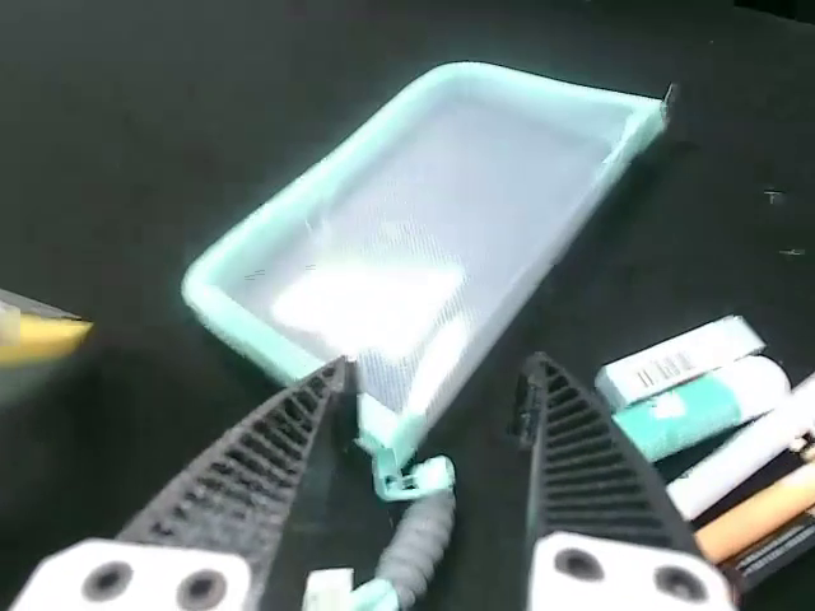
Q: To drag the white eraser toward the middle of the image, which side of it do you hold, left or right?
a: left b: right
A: a
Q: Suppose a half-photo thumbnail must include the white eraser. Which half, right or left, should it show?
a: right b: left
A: a
